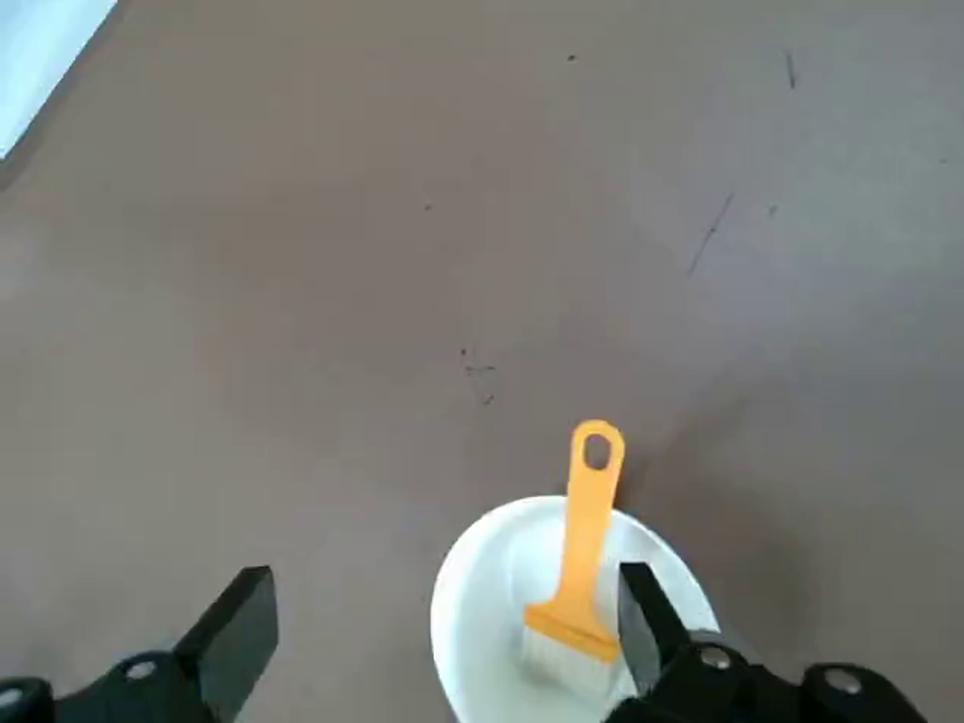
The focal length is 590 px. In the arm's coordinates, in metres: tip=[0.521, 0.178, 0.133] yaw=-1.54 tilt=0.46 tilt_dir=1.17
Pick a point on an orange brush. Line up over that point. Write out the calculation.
Orange brush: pixel (580, 552)
Spot straight below the gripper: (553, 511)
Error right in the image ≈ 0.007 m
Error up in the image ≈ -0.018 m
Image right, in the arm's axes = (cos(yaw), sin(yaw)) = (cos(-1.54), sin(-1.54)) = (0.031, -1.000)
Image up, in the arm's axes = (-sin(yaw), cos(yaw)) = (1.000, 0.031)
Move = error right × image right + error up × image up = 0.007 × (0.031, -1.000) + (-0.018) × (1.000, 0.031) = (-0.018, -0.008) m
Goal = tip + move = (0.521, 0.178) + (-0.018, -0.008) = (0.503, 0.170) m
Distance to move = √((-0.018)² + (-0.008)²) = 0.01970 m
Lined up before moving (within 0.02 m)? 0.01970 < 0.02, so yes
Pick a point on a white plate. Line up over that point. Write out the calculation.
White plate: pixel (497, 603)
Spot straight below the gripper: (553, 511)
Error right in the image ≈ -0.037 m
Error up in the image ≈ -0.049 m
Image right, in the arm's axes = (cos(yaw), sin(yaw)) = (cos(-1.54), sin(-1.54)) = (0.031, -1.000)
Image up, in the arm's axes = (-sin(yaw), cos(yaw)) = (1.000, 0.031)
Move = error right × image right + error up × image up = -0.037 × (0.031, -1.000) + (-0.049) × (1.000, 0.031) = (-0.050, 0.035) m
Goal = tip + move = (0.521, 0.178) + (-0.050, 0.035) = (0.471, 0.213) m
Distance to move = √((-0.050)² + 0.035²) = 0.061 m
Lined up before moving (within 0.02 m)? 0.061 ≥ 0.02, so no
